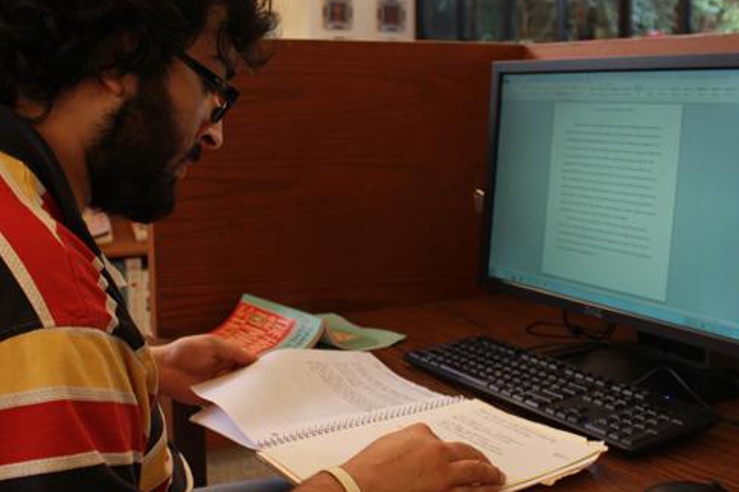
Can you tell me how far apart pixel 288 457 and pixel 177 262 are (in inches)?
21.9

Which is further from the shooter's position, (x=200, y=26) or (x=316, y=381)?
(x=316, y=381)

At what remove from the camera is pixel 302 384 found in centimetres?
121

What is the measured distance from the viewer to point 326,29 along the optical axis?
11.2 metres

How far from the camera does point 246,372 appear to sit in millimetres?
1256

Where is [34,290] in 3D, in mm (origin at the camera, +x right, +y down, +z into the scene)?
(-253, 33, 709)

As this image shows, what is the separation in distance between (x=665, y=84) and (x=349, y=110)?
1.82ft

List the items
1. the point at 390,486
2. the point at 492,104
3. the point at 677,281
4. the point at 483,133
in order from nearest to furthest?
the point at 390,486, the point at 677,281, the point at 492,104, the point at 483,133

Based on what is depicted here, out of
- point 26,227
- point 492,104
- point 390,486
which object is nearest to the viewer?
point 26,227

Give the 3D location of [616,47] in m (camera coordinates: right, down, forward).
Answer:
(0.41, -0.33, 1.59)

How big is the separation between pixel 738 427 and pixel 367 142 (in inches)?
29.6

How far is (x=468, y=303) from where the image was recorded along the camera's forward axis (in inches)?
66.0

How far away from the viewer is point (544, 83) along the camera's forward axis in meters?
1.37

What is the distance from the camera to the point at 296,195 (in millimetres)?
1559

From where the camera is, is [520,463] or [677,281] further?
[677,281]

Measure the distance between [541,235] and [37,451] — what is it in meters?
0.87

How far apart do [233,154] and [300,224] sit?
0.17 metres

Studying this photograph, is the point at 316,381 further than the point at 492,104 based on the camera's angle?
No

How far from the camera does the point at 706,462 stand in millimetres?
1014

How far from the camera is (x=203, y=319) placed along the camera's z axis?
59.4 inches

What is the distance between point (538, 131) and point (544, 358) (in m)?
0.34

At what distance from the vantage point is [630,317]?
1.25m

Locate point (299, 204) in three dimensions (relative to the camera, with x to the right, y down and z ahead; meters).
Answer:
(-0.12, -0.07, 1.56)
